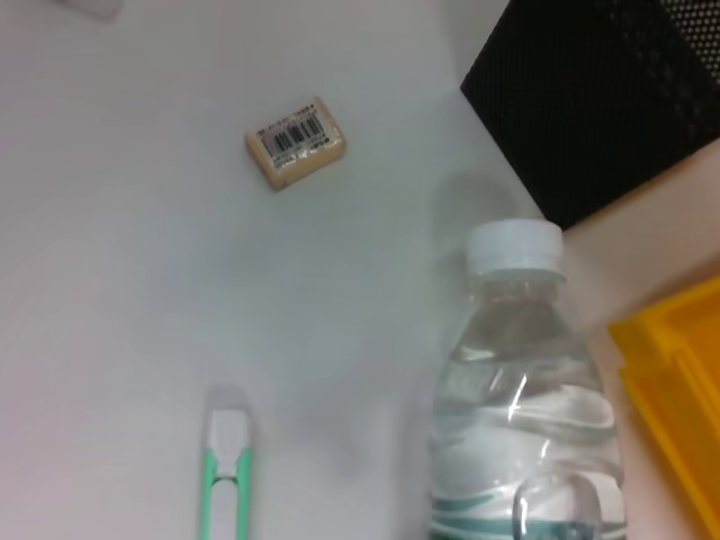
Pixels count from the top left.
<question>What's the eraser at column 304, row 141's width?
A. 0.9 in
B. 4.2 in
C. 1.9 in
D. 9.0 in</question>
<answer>A.</answer>
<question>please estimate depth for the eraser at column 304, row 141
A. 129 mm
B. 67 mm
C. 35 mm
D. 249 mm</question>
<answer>D.</answer>
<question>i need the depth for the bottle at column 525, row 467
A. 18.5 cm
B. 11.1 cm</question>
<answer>A.</answer>
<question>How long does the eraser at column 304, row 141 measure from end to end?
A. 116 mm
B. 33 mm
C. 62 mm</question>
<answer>B.</answer>
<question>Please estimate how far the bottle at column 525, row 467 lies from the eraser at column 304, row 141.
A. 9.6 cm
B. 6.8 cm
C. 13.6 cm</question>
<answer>C.</answer>
